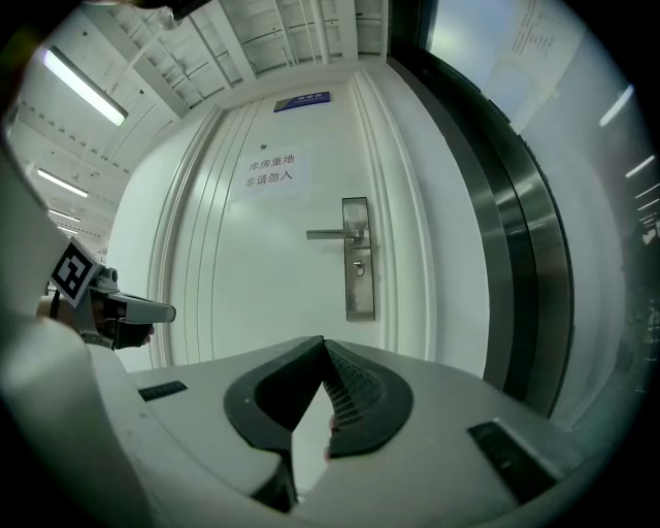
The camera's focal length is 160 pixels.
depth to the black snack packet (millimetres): Black snack packet not visible
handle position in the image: x=333, y=234
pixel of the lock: x=357, y=269
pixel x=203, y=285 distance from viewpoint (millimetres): 445
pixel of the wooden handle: Not visible
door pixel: x=258, y=300
